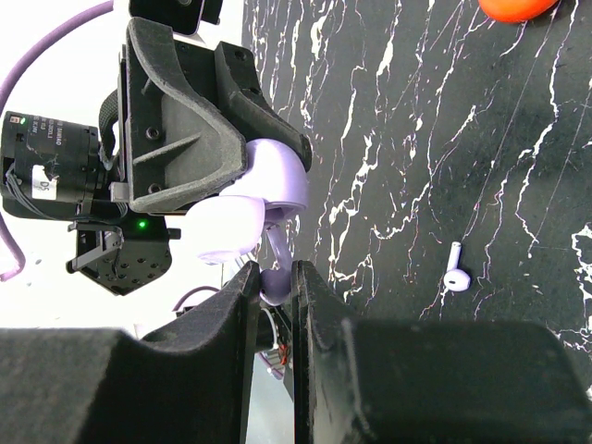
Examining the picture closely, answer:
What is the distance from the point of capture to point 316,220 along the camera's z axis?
42.9 cm

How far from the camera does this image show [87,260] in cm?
28.0

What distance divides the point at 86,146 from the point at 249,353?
202 millimetres

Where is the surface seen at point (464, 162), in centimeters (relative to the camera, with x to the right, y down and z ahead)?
(11.2, -4.2, 24.2)

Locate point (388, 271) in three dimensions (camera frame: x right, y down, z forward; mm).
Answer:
(81, 41, 322)

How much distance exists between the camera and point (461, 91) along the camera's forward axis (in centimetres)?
23.9

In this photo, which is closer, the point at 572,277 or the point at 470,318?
the point at 572,277

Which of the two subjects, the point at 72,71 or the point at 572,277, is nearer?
the point at 572,277

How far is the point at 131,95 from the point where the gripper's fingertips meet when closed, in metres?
0.116

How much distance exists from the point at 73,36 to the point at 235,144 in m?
0.556

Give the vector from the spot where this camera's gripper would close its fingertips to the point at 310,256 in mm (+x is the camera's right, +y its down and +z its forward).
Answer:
(25, 22, 303)

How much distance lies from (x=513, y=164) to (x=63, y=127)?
281 millimetres

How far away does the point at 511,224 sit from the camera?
8.52 inches

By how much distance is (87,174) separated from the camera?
236mm

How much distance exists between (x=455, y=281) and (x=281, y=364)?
39.5 centimetres

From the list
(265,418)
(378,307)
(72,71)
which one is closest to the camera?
(378,307)

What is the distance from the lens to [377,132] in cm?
31.8

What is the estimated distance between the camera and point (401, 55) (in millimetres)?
283

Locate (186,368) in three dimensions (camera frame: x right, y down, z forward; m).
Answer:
(-0.014, 0.018, 0.047)

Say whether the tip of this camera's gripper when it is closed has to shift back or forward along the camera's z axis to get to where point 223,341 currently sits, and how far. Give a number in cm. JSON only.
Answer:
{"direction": "back", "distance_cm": 8.3}

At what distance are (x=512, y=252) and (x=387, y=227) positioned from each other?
4.47 inches

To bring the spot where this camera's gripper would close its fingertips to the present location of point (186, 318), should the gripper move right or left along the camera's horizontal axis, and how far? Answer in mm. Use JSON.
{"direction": "left", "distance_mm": 18}

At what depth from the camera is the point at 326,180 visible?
399 millimetres

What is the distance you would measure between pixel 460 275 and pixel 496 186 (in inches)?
2.45

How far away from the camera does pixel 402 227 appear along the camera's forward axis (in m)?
0.300

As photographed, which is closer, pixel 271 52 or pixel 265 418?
pixel 271 52

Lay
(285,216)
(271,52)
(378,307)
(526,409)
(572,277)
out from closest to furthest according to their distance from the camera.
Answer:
1. (526,409)
2. (285,216)
3. (572,277)
4. (378,307)
5. (271,52)
